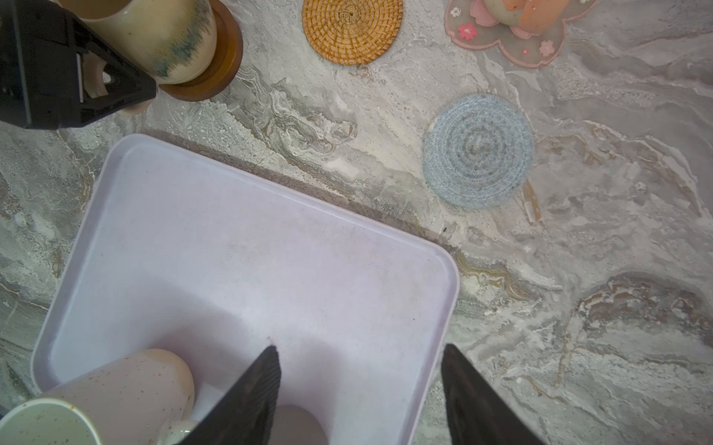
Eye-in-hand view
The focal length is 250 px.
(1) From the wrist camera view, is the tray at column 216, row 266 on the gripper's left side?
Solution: yes
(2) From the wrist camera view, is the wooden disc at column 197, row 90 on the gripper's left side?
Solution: yes
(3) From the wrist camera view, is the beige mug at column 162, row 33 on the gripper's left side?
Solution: yes
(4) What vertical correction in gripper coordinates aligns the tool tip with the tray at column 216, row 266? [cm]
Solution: In the end effector's frame, the vertical correction needed to align with the tray at column 216, row 266 is 7.0 centimetres down.
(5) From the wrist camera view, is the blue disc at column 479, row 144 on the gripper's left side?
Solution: no
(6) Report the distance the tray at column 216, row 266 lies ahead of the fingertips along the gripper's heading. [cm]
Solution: Depth-wise, along the approach, the tray at column 216, row 266 lies in front of the fingers by 14.8 centimetres.
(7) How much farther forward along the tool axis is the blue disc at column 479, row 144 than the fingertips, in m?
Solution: Along the tool axis, the blue disc at column 479, row 144 sits beyond the tool tip by 0.190 metres.
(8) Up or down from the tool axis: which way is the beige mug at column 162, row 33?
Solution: To aim directly at the beige mug at column 162, row 33, the end effector must shift, in its own frame, up.
